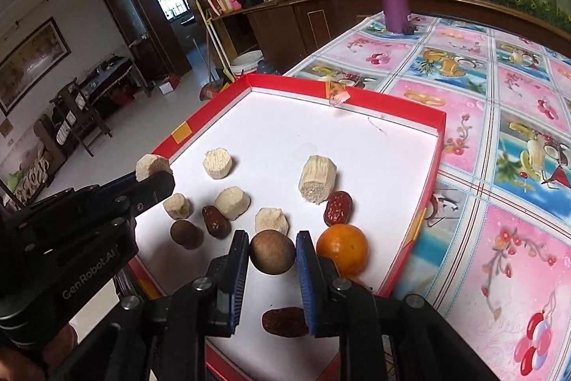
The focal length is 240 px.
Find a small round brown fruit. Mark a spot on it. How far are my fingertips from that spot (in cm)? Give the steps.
Where the fingertips would meet: pixel (273, 241), depth ≈ 12.9 cm
Small round brown fruit: pixel (273, 254), depth ≈ 11.4 cm
Forward = object depth - fingertip depth = 11.4 - 12.9 = -1.5 cm
Right of the fingertips ≈ 0.0 cm
Down from the fingertips ≈ 0.2 cm
Distance = sqrt(forward^2 + right^2 + down^2) = sqrt((-1.5)^2 + 0.0^2 + 0.2^2) = 1.5 cm
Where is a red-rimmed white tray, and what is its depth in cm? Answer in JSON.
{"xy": [383, 143], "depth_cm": 20.9}
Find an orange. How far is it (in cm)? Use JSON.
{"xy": [344, 243], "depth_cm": 13.1}
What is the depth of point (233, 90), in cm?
31.4
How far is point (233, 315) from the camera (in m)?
0.068
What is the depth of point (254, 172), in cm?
22.7
